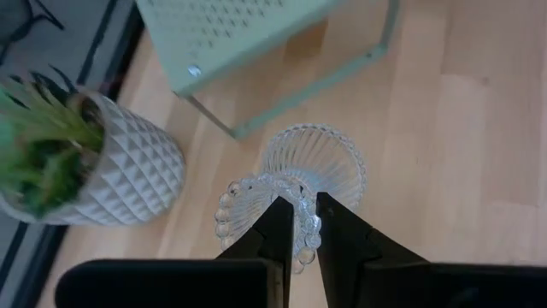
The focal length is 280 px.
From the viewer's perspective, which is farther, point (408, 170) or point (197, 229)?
point (197, 229)

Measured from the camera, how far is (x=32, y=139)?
8.29 inches

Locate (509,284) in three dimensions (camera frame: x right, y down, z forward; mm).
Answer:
(30, 16, 35)

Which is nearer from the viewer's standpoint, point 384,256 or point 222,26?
point 384,256

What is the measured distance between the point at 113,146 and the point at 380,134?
266 mm

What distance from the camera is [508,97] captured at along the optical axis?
0.935 ft

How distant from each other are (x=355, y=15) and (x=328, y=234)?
0.350 m

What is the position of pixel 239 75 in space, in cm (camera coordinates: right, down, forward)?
(-4.9, -10.9, 37.2)

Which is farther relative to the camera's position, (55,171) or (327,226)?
(55,171)

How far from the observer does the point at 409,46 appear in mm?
325

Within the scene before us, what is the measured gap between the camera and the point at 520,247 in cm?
25.0

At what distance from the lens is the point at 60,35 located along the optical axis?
5.899 feet

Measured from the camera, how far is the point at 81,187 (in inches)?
9.07

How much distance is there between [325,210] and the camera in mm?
89

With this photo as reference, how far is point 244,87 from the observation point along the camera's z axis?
364mm

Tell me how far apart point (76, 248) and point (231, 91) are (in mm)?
290

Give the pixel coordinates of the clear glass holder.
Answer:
(294,185)

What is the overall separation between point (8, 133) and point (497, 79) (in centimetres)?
45.4
